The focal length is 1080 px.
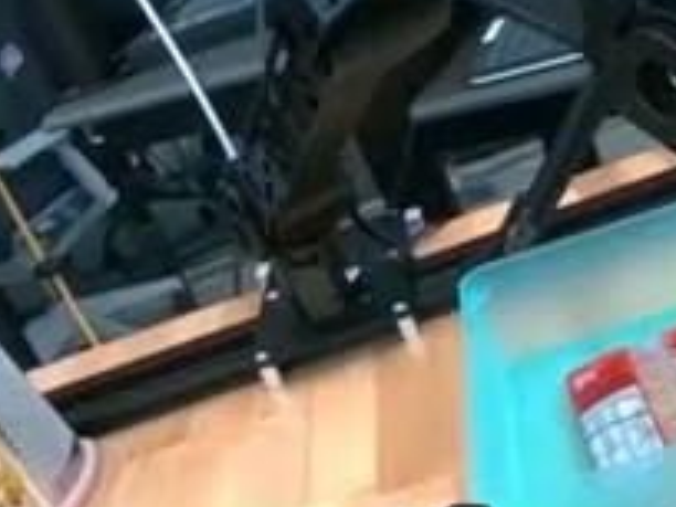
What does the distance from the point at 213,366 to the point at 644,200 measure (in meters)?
0.356

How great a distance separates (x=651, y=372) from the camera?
59.4 centimetres

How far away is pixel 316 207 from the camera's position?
29.56 inches

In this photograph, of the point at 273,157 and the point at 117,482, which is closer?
the point at 273,157

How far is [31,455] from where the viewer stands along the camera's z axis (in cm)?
75.4

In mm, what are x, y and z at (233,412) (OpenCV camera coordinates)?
(-72, 116, 797)

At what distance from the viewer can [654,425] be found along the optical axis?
1.789 feet

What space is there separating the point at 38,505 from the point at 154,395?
0.433 feet

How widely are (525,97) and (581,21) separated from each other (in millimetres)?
678

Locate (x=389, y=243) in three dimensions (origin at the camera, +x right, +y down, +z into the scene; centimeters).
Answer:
(4.3, -0.7, 85.7)

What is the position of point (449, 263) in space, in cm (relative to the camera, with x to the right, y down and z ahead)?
(8.6, 0.8, 82.4)

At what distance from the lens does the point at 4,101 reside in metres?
3.065

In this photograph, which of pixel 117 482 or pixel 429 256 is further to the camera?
pixel 429 256

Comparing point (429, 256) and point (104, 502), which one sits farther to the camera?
point (429, 256)

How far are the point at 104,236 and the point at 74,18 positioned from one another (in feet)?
6.106

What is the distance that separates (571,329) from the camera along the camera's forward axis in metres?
0.688

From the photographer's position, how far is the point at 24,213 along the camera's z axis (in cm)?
261.7

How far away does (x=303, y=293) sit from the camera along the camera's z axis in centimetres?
80.3

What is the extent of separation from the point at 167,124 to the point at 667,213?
2.240ft

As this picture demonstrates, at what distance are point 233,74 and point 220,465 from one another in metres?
0.517

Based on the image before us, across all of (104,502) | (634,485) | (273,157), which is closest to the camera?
(634,485)

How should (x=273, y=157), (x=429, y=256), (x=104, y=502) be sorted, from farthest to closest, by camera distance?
(x=429, y=256), (x=104, y=502), (x=273, y=157)

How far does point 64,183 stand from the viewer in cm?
295.2
